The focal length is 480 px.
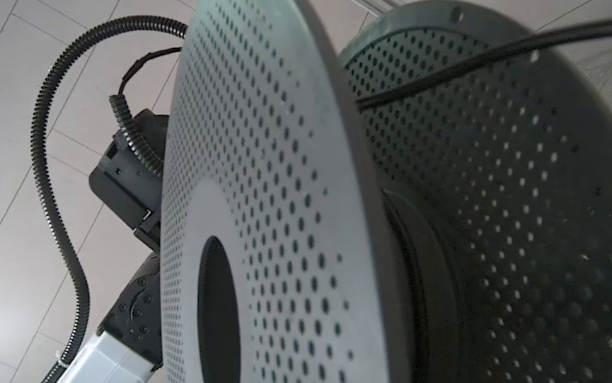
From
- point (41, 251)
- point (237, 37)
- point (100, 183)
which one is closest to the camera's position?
point (237, 37)

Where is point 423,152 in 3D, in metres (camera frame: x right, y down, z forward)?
(0.036, -0.011, 0.150)

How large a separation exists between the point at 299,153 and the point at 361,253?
2.6cm

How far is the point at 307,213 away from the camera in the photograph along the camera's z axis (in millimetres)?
89

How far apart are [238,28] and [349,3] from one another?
78.3 centimetres

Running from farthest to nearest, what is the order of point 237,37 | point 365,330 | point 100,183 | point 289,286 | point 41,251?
point 41,251
point 100,183
point 237,37
point 289,286
point 365,330

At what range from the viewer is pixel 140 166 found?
34.8 cm

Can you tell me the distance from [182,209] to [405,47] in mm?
95

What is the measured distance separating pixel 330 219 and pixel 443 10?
0.09 m

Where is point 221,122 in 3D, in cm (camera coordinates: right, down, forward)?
(-2.4, -1.8, 13.3)

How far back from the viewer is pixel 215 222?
0.14m

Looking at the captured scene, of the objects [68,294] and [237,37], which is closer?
[237,37]

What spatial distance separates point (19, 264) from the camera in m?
0.74

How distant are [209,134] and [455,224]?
0.249 ft

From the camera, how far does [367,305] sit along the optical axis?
0.07 m

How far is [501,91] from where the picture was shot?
0.12 meters

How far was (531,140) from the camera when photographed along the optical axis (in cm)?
11.5

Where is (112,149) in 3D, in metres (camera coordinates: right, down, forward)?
(-0.143, -0.028, 0.350)

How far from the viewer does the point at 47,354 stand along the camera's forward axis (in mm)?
746

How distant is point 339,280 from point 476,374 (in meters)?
0.07

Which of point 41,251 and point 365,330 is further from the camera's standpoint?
point 41,251

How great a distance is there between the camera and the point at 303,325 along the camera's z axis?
0.09 metres

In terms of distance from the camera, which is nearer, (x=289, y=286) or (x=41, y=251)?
(x=289, y=286)
